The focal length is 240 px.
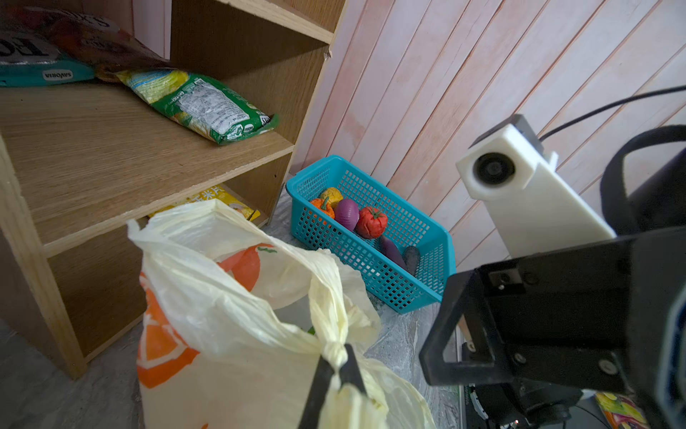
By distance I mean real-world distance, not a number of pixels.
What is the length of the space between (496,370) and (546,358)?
27mm

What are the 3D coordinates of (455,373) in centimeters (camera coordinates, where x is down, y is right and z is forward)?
(7.7, 6.5, 13.1)

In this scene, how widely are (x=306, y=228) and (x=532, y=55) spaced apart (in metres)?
0.537

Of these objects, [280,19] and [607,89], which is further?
[607,89]

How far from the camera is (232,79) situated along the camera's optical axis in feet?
1.253

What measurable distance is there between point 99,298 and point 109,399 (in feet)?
0.321

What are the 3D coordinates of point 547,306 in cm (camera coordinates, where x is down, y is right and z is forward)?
(4.6, 12.4, 14.0)

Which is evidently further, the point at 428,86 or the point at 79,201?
the point at 428,86

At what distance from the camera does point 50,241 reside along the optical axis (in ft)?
0.479

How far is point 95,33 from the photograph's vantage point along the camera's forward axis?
287mm

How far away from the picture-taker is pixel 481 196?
0.489 feet

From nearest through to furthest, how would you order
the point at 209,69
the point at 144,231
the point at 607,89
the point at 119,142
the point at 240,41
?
the point at 144,231
the point at 119,142
the point at 240,41
the point at 209,69
the point at 607,89

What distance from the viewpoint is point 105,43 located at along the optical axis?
0.284 metres

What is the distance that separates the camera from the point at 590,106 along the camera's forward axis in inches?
18.15

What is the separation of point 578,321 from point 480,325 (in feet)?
0.155

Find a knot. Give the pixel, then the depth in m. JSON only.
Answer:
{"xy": [336, 350], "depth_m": 0.086}

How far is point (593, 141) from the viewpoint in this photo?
478 millimetres

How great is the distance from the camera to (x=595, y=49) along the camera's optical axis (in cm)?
43.1
